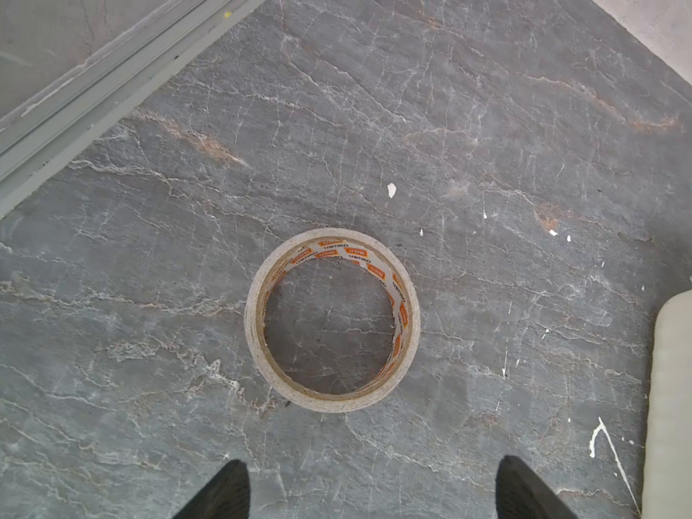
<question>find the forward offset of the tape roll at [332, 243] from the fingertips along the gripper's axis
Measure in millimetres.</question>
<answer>123 mm.</answer>
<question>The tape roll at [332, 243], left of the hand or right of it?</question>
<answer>Left.</answer>
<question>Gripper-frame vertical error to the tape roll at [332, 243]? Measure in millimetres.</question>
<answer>Up 25 mm.</answer>
